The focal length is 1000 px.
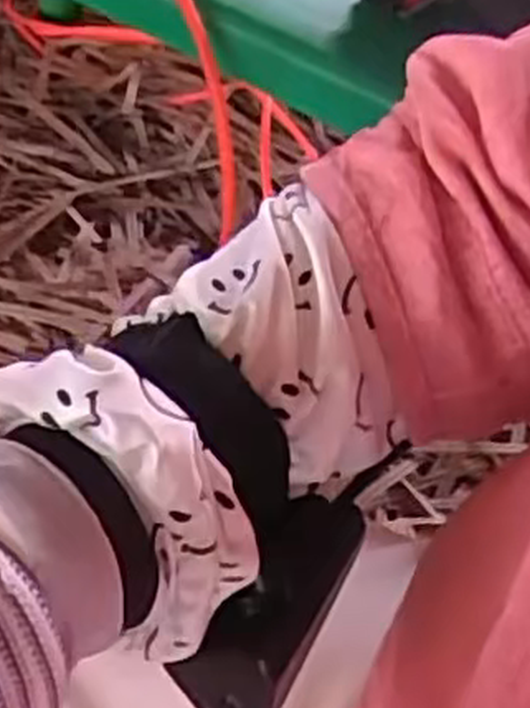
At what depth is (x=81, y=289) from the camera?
1.062 meters

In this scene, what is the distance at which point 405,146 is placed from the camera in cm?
28.4

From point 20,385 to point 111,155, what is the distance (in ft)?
3.287

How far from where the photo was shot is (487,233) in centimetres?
26.7

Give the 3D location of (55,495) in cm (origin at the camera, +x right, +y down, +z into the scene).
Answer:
(-4.6, 3.1, 21.9)

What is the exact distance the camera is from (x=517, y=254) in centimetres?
27.2

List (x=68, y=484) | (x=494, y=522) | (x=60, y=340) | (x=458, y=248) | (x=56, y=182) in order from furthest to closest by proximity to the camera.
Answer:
(x=56, y=182) → (x=60, y=340) → (x=458, y=248) → (x=494, y=522) → (x=68, y=484)

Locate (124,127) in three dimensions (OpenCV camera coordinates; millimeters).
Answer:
(-177, -285, 1243)

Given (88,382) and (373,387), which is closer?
(88,382)

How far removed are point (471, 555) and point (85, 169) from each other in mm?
993

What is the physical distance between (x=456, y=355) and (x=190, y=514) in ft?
0.306

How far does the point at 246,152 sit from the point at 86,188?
0.226 meters

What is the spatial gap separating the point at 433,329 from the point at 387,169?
4.7 centimetres

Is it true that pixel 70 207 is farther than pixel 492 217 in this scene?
Yes

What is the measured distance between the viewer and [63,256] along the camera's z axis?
1.095m

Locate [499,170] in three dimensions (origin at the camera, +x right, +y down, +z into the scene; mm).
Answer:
(61, -48, 267)

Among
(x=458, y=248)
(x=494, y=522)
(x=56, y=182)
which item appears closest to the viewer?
(x=494, y=522)

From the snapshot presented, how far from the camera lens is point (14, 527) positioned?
211 mm

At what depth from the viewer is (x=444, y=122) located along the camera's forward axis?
278 mm

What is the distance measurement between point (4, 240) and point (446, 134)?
90.0 cm

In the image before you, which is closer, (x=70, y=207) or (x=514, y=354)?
(x=514, y=354)

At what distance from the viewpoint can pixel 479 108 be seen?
0.274 metres

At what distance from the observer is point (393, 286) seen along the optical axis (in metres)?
0.272
